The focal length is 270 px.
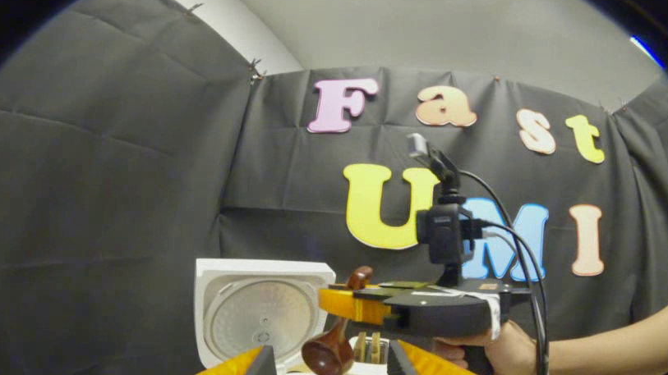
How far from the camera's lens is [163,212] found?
2.557ft

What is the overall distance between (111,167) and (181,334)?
0.744m

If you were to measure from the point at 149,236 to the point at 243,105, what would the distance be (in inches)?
33.07

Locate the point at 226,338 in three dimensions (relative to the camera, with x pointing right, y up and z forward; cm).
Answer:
(-19.2, -29.2, 35.7)

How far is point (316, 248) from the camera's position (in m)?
0.943

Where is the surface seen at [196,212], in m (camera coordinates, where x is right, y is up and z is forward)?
(-0.535, -0.090, 0.922)

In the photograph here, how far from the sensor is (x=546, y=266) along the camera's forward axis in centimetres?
70.4

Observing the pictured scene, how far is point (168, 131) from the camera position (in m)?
0.808

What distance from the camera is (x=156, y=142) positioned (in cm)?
75.7

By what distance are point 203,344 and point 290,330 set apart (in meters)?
0.176

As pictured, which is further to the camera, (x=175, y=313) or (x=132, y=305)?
(x=175, y=313)

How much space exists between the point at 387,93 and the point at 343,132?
0.308 m

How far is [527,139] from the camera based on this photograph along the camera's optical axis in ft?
2.873

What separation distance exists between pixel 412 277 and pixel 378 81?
98.3 cm

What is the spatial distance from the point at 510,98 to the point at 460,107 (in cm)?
29.0

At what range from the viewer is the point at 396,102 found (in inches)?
42.99

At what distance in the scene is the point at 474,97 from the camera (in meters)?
1.006

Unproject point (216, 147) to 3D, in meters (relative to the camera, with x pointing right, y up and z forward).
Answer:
(-0.499, 0.215, 1.044)

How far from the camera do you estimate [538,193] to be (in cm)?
79.9

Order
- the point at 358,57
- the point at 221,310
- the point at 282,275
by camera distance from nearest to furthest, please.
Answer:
the point at 221,310 < the point at 282,275 < the point at 358,57

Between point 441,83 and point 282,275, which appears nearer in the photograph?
point 282,275

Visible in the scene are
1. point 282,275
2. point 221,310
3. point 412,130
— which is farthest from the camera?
point 412,130

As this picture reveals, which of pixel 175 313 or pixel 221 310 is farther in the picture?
pixel 175 313
